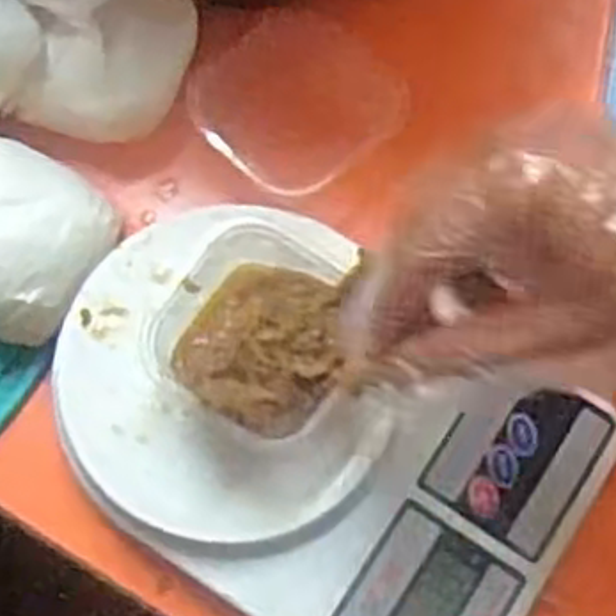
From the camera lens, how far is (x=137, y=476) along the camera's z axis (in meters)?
0.49

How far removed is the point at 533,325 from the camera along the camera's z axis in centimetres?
38.5

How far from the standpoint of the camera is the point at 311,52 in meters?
0.56

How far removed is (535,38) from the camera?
595 mm

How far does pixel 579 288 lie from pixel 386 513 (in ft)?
0.52

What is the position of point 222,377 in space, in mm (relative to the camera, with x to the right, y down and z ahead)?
(-32, 26, 465)

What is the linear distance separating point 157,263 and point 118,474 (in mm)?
91

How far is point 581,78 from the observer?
1.935 feet

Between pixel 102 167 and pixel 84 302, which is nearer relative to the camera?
pixel 84 302

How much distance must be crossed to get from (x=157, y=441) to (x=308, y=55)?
19.3 cm

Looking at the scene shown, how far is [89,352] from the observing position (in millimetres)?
500

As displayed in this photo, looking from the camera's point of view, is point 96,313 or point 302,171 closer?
point 96,313

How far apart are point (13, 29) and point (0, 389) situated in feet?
0.51

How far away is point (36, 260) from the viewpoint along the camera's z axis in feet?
1.63

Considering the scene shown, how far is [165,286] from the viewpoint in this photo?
514 millimetres

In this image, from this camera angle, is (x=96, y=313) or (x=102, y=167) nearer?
(x=96, y=313)

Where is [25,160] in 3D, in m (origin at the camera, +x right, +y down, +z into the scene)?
(-0.122, -0.063, 0.524)

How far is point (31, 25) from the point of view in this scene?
51.9 centimetres

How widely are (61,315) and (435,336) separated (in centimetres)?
17.8

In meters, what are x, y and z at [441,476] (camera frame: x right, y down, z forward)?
(0.053, 0.067, 0.501)

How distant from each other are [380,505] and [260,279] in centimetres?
10.2
